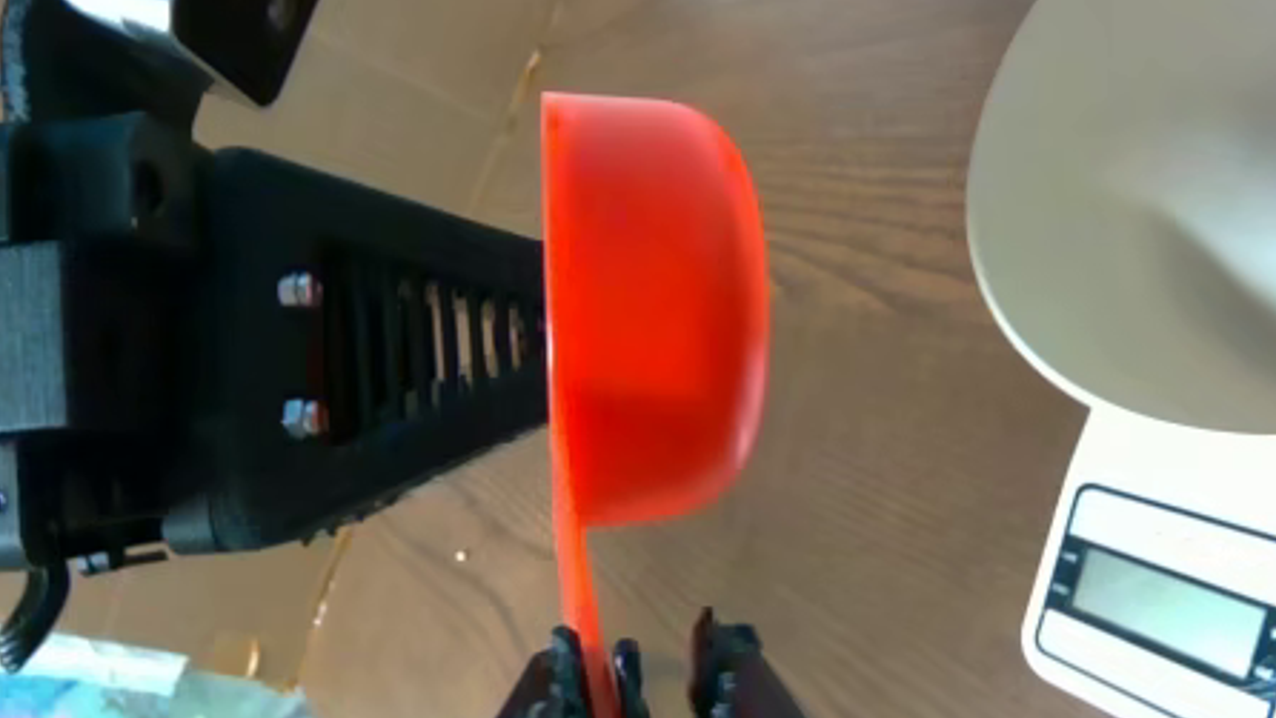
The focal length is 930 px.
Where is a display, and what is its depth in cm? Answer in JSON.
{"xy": [1177, 613], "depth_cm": 25.1}
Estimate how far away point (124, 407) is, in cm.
13.2
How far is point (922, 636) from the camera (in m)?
0.338
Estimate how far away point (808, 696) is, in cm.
37.2
